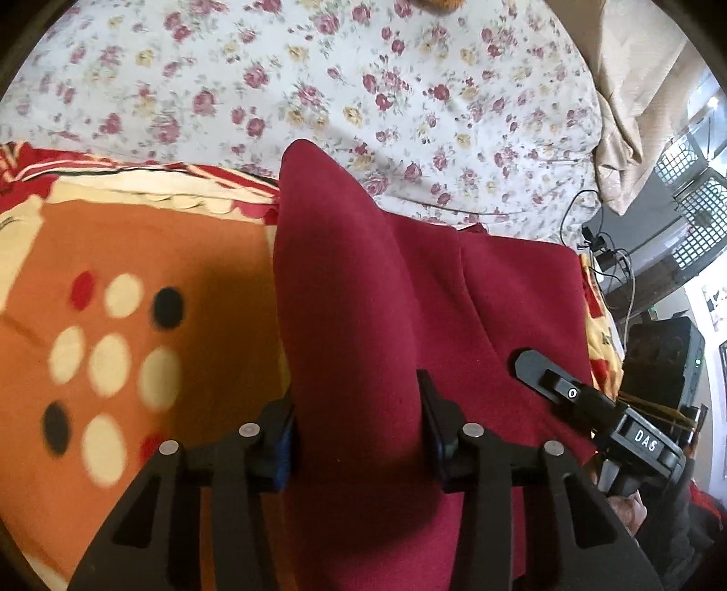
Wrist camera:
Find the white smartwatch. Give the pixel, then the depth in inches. not in this picture
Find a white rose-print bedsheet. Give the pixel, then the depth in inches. x=364, y=82, 10.0 inches
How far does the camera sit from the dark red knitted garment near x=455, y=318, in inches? 5.6 inches
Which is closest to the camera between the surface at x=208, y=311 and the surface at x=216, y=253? the surface at x=208, y=311
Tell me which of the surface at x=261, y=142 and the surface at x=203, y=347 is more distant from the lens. the surface at x=261, y=142
